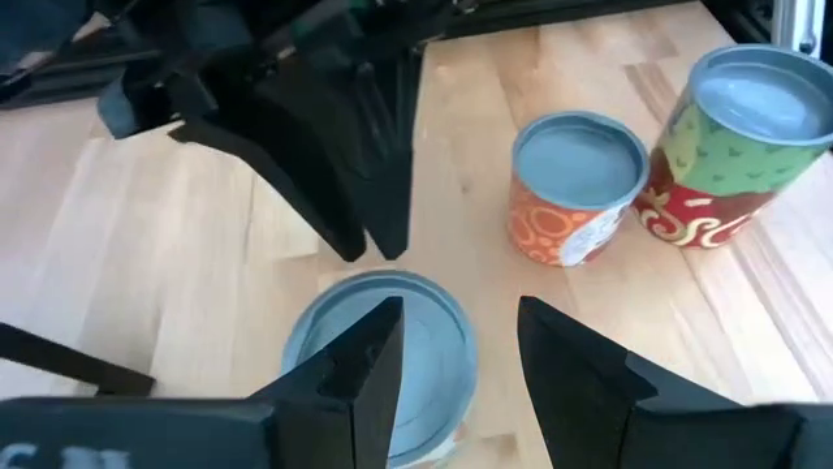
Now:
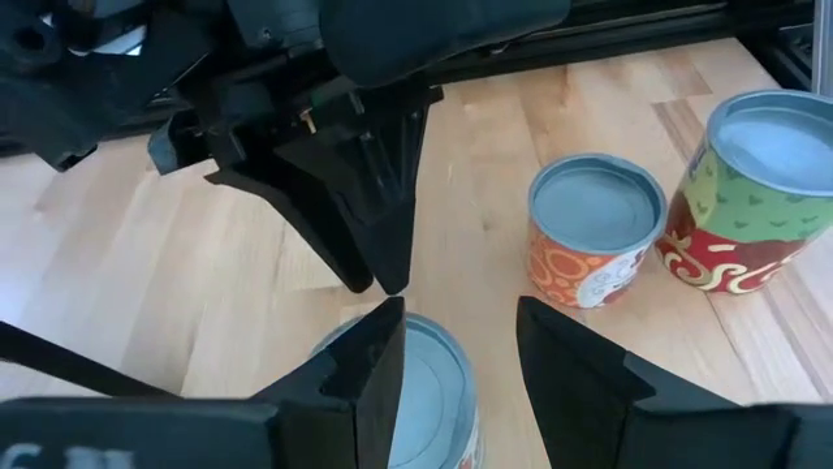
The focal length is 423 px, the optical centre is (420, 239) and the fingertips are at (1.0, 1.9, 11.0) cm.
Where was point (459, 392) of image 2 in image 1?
[457, 351]
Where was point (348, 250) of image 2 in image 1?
[338, 212]
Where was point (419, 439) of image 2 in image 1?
[416, 401]
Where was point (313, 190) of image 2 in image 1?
[296, 143]
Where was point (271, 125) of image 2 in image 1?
[245, 72]
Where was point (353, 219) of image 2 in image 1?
[347, 171]
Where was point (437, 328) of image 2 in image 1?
[437, 289]
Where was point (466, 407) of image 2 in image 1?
[466, 370]
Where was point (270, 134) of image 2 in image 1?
[244, 82]
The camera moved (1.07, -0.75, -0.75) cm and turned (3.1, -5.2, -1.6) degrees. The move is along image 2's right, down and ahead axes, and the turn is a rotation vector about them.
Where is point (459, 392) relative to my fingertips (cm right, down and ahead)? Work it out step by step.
In image 1: (457, 351)
Lens distortion: small
Without the rotation = (457, 351) rotated by (-3.1, 5.2, 1.6) degrees = (493, 379)
Parallax in x = 493 - 459 = 34 px
Pixels from centre = 493 - 420 = 73 px
Depth = (focal length × move right - pixels from centre × move ahead) / parallax = (423 × 1.07 - 73 × (-0.75)) / 34 = (452.61 - (-54.75)) / 34 = 507.36 / 34 = 14.9 cm
Right of the camera = (x - centre x) × depth / focal length = (459 - 420) × 14.9 / 423 = 1.4 cm
Down from the camera = (y - centre y) × depth / focal length = (392 - 239) × 14.9 / 423 = 5.4 cm
From the fingertips = (right, down, depth) - fingertips = (1.4, 5.4, 14.9) - (1.0, 1.9, 11.0) = (0.4, 3.5, 3.9) cm
Would closing now pinch that exact spot? no
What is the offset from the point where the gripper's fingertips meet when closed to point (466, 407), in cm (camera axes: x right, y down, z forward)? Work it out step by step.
In image 1: (466, 370)
Lens distortion: small
Without the rotation = (466, 370) rotated by (-3.1, 5.2, 1.6) degrees = (502, 399)
Parallax in x = 502 - 466 = 36 px
Pixels from centre = 502 - 420 = 82 px
Depth = (focal length × move right - pixels from centre × move ahead) / parallax = (423 × 1.07 - 82 × (-0.75)) / 36 = (452.61 - (-61.5)) / 36 = 514.11 / 36 = 14.3 cm
Right of the camera = (x - centre x) × depth / focal length = (466 - 420) × 14.3 / 423 = 1.6 cm
Down from the camera = (y - centre y) × depth / focal length = (407 - 239) × 14.3 / 423 = 5.7 cm
From the fingertips = (right, down, depth) - fingertips = (1.6, 5.7, 14.3) - (1.0, 1.9, 11.0) = (0.6, 3.8, 3.3) cm
Would closing now pinch that exact spot? no
